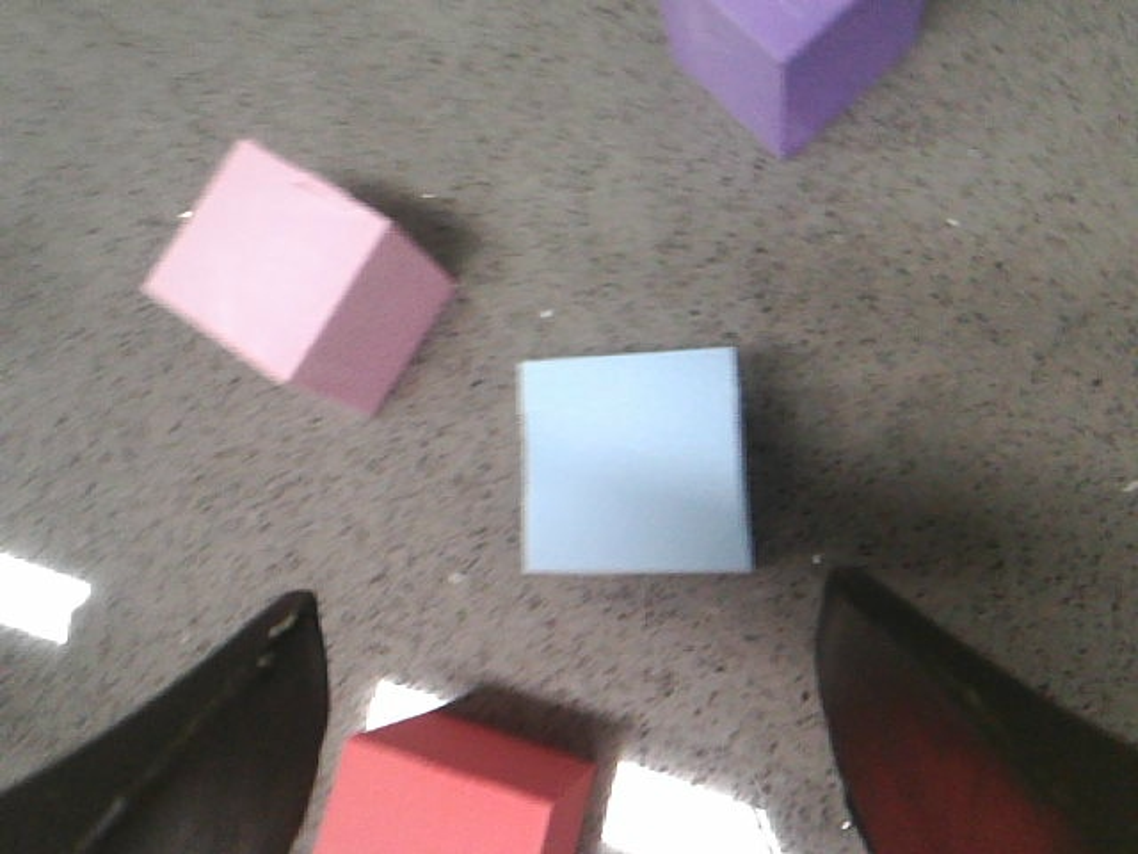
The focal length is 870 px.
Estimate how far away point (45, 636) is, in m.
0.334
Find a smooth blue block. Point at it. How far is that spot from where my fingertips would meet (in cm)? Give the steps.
Where the fingertips would meet: at (586, 647), depth ≈ 11.7 cm
Smooth blue block: at (633, 436), depth ≈ 23.3 cm
Forward = object depth - fingertip depth = 23.3 - 11.7 = 11.6 cm
Right of the fingertips ≈ 1.6 cm
Down from the fingertips ≈ -2.4 cm
Total distance = √(forward² + right² + down²) = √(11.6² + 1.6² + (-2.4)²) = 12.0 cm
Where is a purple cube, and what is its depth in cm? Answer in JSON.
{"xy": [785, 63], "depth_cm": 24.7}
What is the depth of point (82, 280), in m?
0.362
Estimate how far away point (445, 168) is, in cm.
33.3
